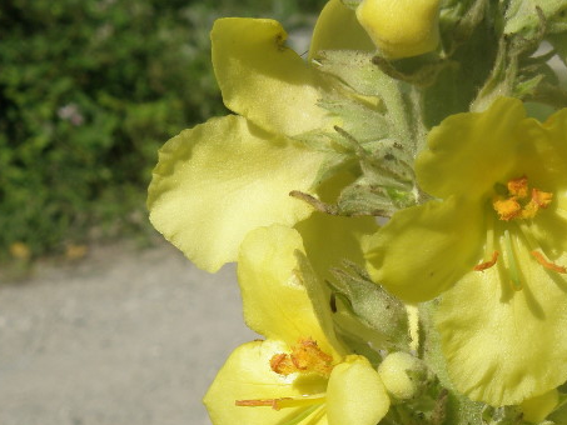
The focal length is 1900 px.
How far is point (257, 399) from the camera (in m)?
0.24
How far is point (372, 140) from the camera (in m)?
0.24
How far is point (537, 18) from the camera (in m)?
0.23
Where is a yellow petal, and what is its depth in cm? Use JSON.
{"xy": [225, 188], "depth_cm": 24.4}
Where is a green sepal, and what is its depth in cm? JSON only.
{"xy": [371, 304], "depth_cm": 23.4}
